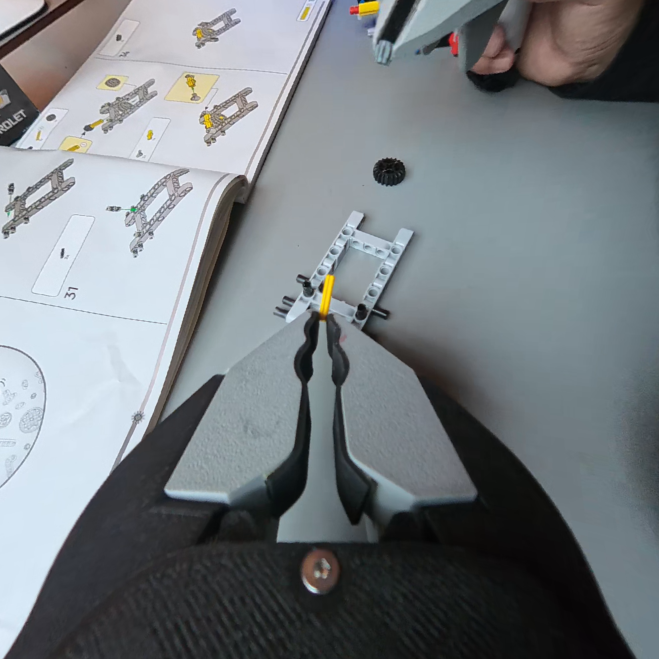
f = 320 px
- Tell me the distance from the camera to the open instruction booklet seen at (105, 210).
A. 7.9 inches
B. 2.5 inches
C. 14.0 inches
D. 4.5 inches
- A. 7.9 inches
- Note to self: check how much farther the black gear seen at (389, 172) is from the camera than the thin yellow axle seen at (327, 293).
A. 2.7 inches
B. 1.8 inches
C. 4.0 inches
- A. 2.7 inches
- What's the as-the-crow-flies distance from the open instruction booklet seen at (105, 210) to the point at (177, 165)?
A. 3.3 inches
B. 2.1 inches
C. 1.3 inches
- B. 2.1 inches
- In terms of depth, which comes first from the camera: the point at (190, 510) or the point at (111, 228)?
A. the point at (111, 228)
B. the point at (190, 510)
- B. the point at (190, 510)
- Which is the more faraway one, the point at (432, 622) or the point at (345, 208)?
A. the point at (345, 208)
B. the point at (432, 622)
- A. the point at (345, 208)
